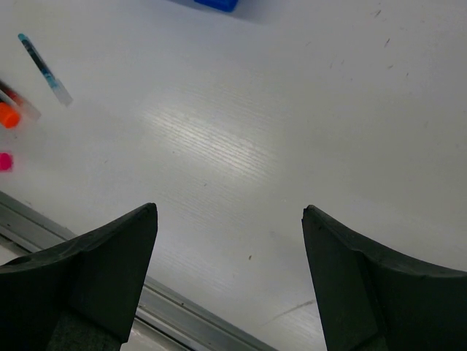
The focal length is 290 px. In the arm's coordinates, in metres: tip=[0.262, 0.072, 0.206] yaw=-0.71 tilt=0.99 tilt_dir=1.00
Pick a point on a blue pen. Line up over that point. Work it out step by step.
Blue pen: at (54, 83)
Where the gripper would land: (271, 206)
Offset right in the picture ≈ -0.314 m
Offset up in the picture ≈ 0.176 m
Picture right, in the arm's axes = (cos(yaw), sin(yaw)) = (cos(-0.71), sin(-0.71)) = (0.758, -0.652)
Picture up, in the arm's axes = (-sin(yaw), cos(yaw)) = (0.652, 0.758)
Move = offset right × picture right + offset up × picture up = -0.314 × (0.758, -0.652) + 0.176 × (0.652, 0.758) = (-0.123, 0.338) m
Goal = tip + move = (0.262, 0.072) + (-0.123, 0.338) = (0.139, 0.410) m
Distance to move = √((-0.123)² + 0.338²) = 0.360 m
Lined up already (within 0.02 m)? 0.360 ≥ 0.02, so no
